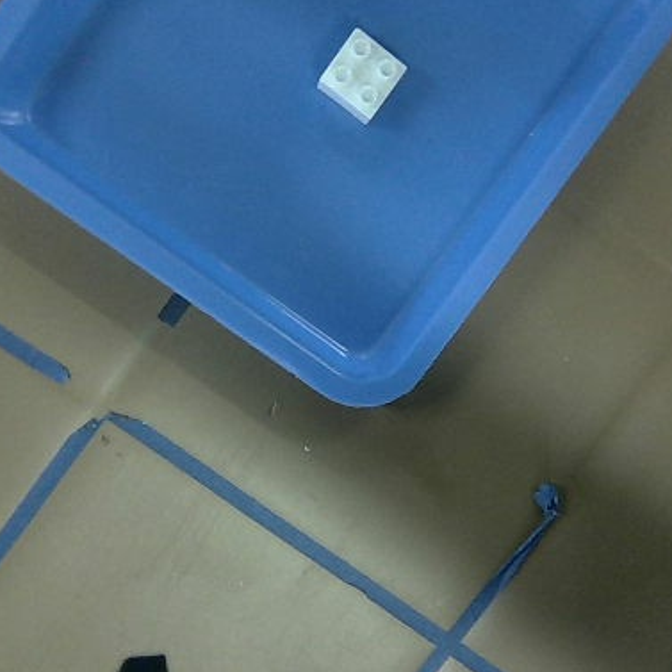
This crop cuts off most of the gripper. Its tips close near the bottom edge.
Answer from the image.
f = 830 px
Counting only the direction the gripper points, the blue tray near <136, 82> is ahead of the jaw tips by 28.1 centimeters.
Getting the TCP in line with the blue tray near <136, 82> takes 12.9 centimeters left and 17.1 centimeters up.
